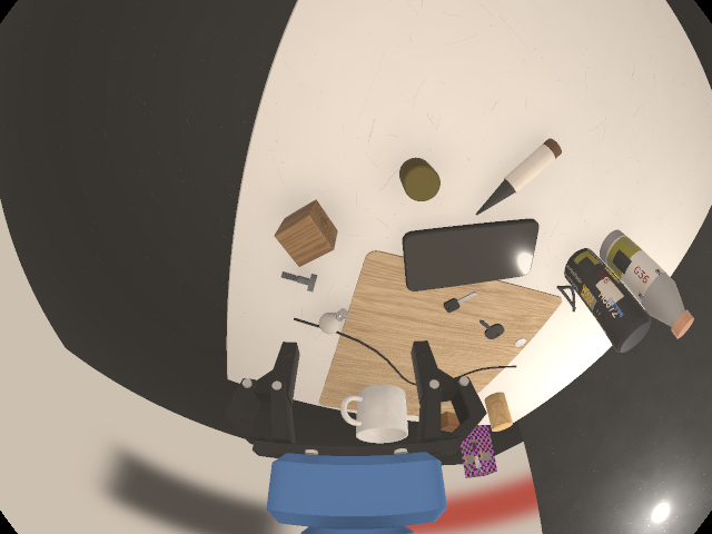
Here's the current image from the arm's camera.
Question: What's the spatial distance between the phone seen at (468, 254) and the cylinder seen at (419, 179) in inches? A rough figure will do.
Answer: 4 in

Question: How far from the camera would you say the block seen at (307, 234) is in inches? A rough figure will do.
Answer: 9 in

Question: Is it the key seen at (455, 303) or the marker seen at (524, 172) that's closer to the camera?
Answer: the marker

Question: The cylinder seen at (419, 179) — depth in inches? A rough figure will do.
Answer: 8 in

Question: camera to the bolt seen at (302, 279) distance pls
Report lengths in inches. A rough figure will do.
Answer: 11 in

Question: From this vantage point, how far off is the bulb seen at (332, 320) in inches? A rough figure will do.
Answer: 12 in

